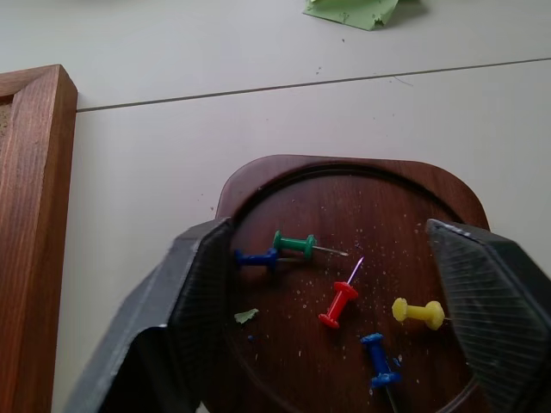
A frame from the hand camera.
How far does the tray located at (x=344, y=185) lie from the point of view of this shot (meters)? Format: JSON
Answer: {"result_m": 0.153}
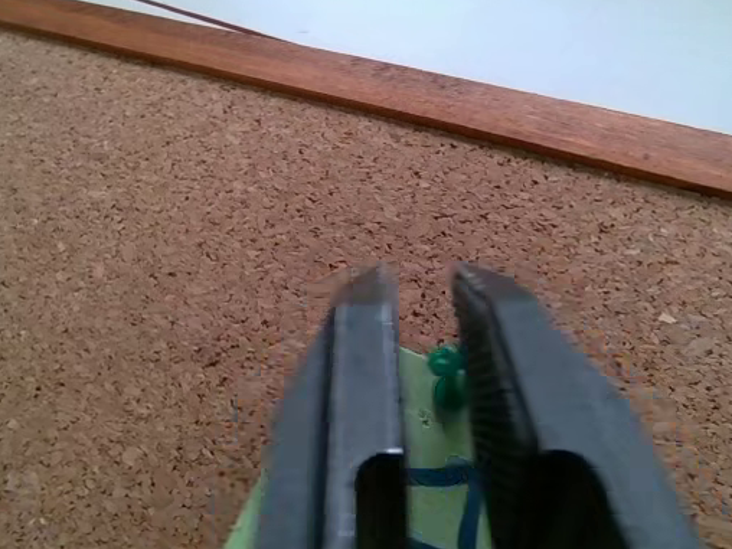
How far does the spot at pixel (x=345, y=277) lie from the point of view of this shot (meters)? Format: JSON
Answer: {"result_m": 0.121}
